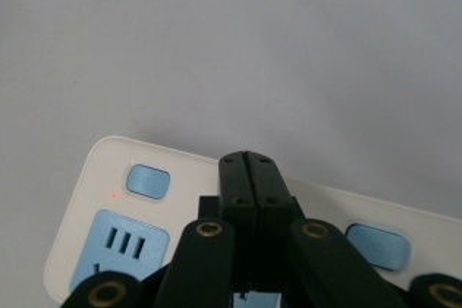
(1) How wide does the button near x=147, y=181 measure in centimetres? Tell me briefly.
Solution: The width of the button near x=147, y=181 is 1.2 centimetres.
